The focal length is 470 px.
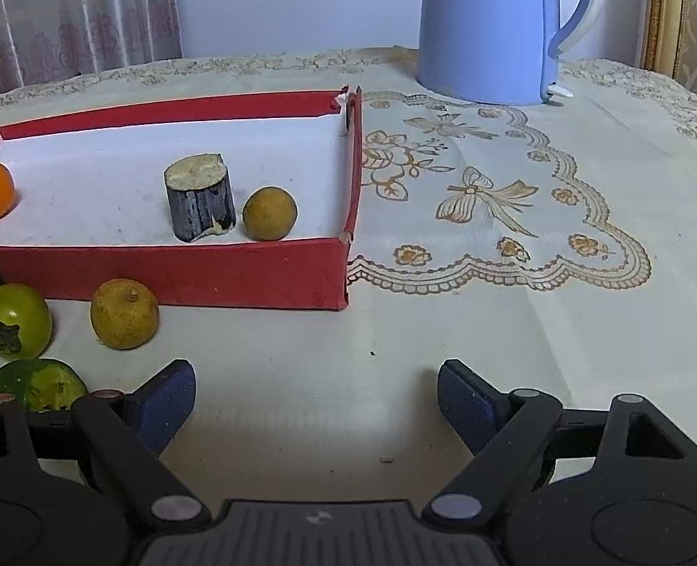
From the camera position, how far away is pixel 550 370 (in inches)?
6.71

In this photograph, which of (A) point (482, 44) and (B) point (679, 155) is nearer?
(B) point (679, 155)

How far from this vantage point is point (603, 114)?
1.364 ft

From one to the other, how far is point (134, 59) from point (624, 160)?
128.7 cm

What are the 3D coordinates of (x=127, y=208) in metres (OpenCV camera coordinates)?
(-0.133, -0.044, 0.265)

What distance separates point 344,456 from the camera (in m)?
0.145

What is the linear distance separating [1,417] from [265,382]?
104 millimetres

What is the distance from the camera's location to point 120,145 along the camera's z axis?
0.333 metres

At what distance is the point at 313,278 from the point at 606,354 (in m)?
0.125

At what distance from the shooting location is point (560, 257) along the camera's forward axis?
22.8 centimetres

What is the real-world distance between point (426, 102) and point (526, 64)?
0.111 meters

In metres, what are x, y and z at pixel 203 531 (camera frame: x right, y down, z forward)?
(-0.018, 0.032, 0.053)

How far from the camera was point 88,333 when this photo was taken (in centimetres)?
18.5

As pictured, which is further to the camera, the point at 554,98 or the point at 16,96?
the point at 16,96

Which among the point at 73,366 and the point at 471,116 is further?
the point at 471,116

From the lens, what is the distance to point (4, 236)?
0.242 m

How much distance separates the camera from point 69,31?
3.018ft

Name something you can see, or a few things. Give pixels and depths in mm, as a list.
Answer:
- yellow-brown fruit [124,312]: 168 mm
- green tomato [14,320]: 155 mm
